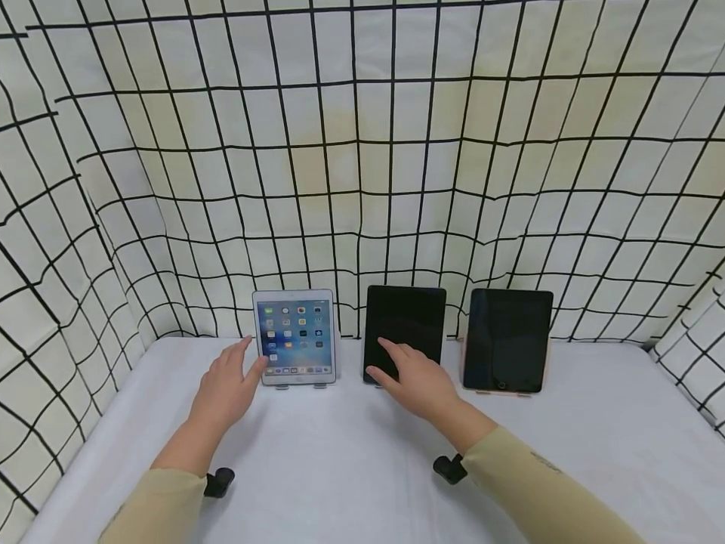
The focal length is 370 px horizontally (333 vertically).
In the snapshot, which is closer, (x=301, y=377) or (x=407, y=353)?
(x=407, y=353)

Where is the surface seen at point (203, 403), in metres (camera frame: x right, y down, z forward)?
(-0.212, 0.194, 0.481)

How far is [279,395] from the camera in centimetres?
64.1

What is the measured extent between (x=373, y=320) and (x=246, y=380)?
23.1cm

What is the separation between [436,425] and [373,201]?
375 millimetres

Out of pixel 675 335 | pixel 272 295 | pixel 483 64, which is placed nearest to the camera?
pixel 483 64

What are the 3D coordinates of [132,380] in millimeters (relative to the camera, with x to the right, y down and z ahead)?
(-416, 217, 648)

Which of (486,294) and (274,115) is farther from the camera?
(486,294)

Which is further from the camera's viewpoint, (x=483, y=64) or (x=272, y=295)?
(x=272, y=295)

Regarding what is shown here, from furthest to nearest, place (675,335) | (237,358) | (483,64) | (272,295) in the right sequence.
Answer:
(675,335), (272,295), (237,358), (483,64)

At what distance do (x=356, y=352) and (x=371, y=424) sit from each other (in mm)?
154

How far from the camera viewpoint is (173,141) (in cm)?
52.8

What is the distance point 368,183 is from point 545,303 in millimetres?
367

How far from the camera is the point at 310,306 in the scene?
614mm

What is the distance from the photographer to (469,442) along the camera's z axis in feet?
1.51

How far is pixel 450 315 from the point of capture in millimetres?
731

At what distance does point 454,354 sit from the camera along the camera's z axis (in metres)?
0.73

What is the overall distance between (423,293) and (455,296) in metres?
0.11

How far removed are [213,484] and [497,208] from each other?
2.003 feet

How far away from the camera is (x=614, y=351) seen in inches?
29.27

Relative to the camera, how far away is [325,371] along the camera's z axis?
0.65 m

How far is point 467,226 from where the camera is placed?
619 mm

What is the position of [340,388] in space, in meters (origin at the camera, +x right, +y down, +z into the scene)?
(-0.040, 0.231, 0.656)
